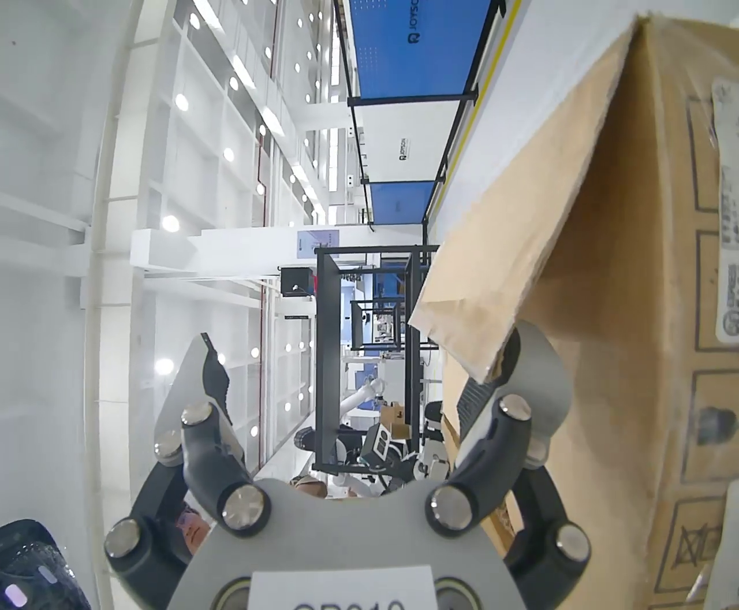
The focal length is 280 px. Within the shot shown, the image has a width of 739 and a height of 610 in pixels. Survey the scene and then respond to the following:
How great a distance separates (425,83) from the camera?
2188 mm

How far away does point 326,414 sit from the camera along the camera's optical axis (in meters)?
0.995

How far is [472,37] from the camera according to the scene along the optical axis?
183.8 cm

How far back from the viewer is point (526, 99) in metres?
1.521

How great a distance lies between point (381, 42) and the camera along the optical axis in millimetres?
1883

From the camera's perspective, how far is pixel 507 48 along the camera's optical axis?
167.8 centimetres

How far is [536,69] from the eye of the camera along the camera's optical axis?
1382 millimetres

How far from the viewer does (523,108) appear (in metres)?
1.558

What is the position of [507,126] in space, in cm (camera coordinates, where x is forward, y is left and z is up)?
(178.8, -101.2, 123.5)

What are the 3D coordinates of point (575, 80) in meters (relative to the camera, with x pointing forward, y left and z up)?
(1.099, -0.960, 1.013)

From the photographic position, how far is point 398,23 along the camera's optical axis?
1757 mm
